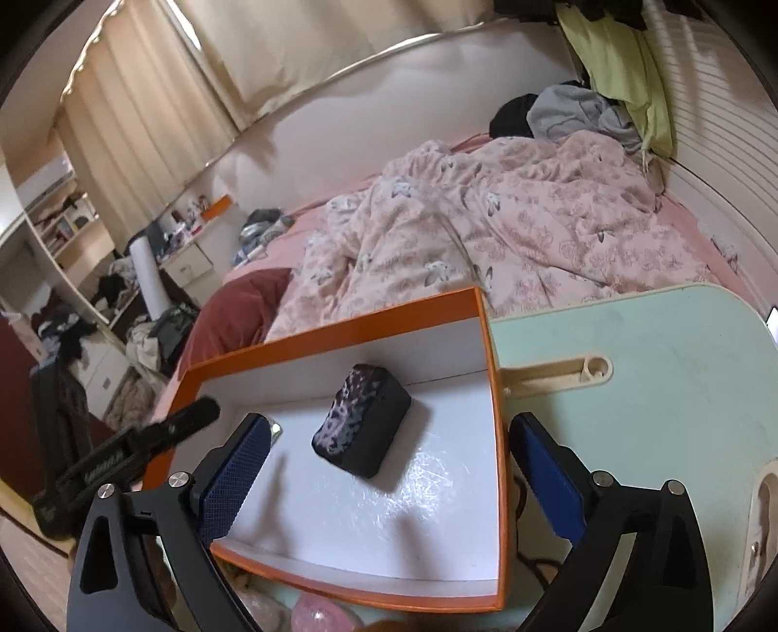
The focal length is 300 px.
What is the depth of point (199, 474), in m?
0.069
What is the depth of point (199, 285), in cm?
143.3
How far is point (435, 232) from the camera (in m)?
0.547
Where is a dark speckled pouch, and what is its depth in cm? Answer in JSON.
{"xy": [362, 421], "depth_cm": 14.8}
